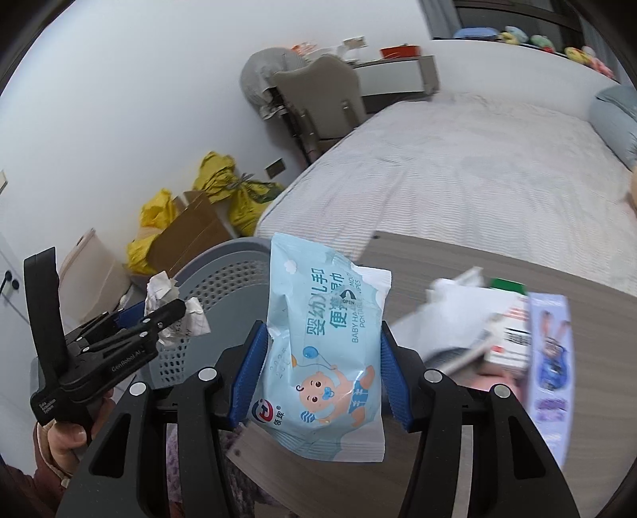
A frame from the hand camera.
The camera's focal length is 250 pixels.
Q: From the camera, how far is the surface at (152, 400)? (Unit: m)
A: around 0.059m
Q: Under 0.5m from the camera, the surface at (180, 195)?
A: no
Q: Measure the surface at (152, 400) to the surface at (379, 77), straight line. (Unit: m)
A: around 1.463m
